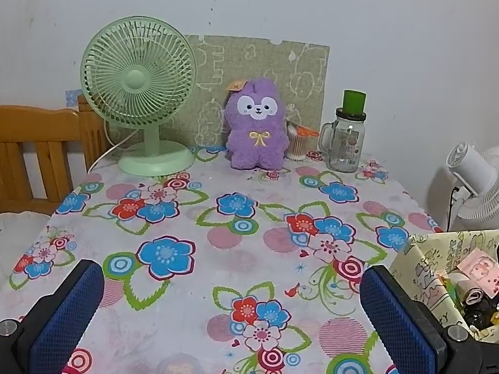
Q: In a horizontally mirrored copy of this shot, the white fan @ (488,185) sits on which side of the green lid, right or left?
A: left
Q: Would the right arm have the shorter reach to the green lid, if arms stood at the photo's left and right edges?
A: yes
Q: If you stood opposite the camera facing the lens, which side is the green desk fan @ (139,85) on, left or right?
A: right
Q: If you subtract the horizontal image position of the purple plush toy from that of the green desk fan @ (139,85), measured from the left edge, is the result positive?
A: no
